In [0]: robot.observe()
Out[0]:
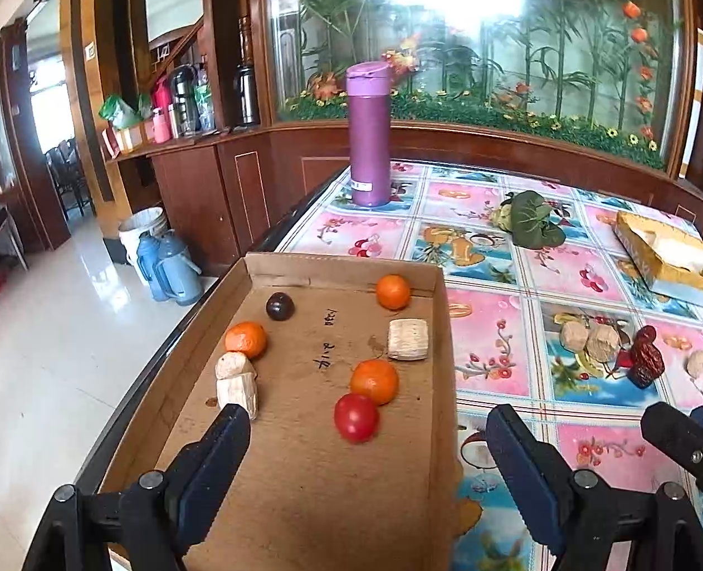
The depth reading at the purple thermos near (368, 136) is 45.9 cm.
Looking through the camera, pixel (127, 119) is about 135.7 cm away.
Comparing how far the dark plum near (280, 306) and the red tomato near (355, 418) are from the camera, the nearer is the red tomato.
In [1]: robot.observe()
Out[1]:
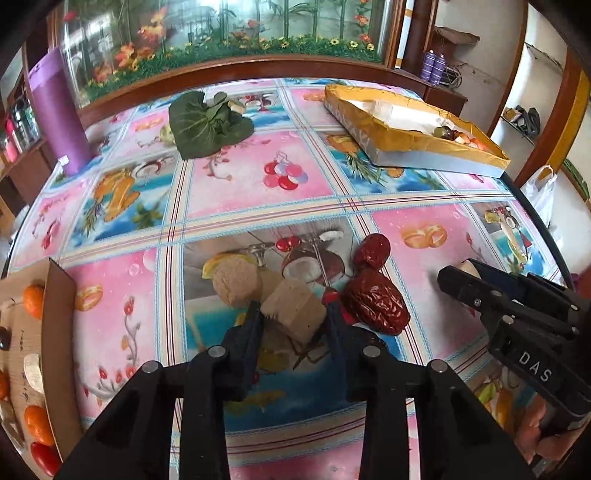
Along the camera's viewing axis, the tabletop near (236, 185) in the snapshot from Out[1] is 18.8 cm out.
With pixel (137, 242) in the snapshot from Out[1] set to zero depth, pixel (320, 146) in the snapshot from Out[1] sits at 8.4 cm.
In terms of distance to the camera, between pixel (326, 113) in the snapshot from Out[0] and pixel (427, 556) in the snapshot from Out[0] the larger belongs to pixel (326, 113) in the snapshot from Out[0].
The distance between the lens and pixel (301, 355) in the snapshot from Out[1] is 11.5 cm.
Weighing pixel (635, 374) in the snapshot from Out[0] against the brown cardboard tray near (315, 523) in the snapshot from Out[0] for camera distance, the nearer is the brown cardboard tray near (315, 523) in the snapshot from Out[0].
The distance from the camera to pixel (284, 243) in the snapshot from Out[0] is 42.7 cm.
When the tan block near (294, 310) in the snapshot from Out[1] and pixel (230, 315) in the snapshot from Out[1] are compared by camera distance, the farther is pixel (230, 315) in the snapshot from Out[1].
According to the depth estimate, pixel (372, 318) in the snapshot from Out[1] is 11.3 cm from the camera.
